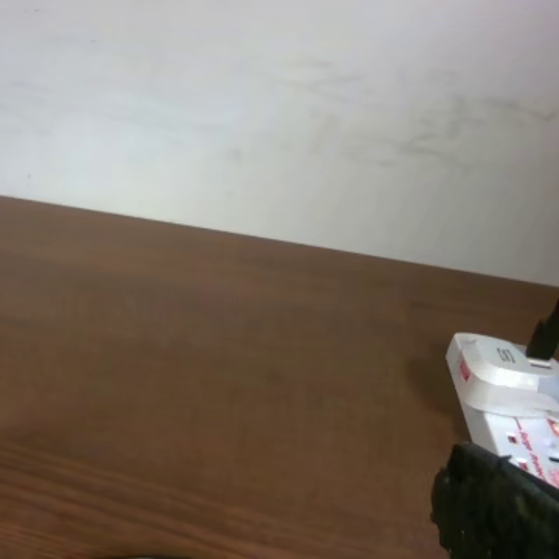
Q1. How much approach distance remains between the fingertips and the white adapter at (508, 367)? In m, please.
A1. 0.207 meters

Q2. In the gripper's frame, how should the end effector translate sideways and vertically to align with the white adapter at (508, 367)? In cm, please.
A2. 19.8 centimeters right and 12.0 centimeters down

